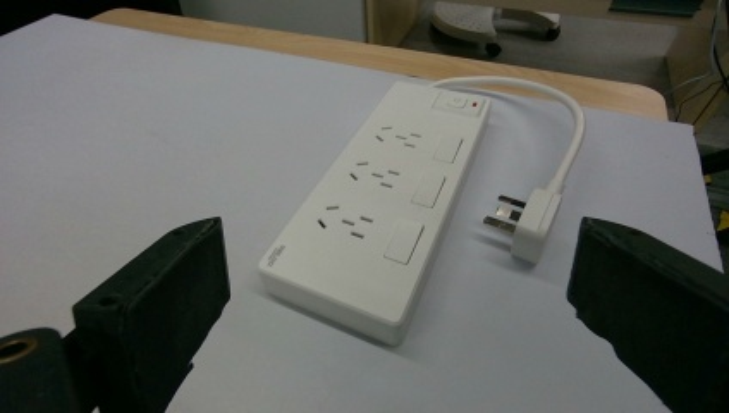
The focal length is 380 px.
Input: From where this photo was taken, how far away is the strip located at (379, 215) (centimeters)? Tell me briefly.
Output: The camera is 22.5 cm from the strip located at (379, 215).
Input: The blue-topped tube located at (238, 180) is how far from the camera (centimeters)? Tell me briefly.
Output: I don't see a blue-topped tube.
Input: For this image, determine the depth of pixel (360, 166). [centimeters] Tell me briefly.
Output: The camera is 25.6 cm from pixel (360, 166).
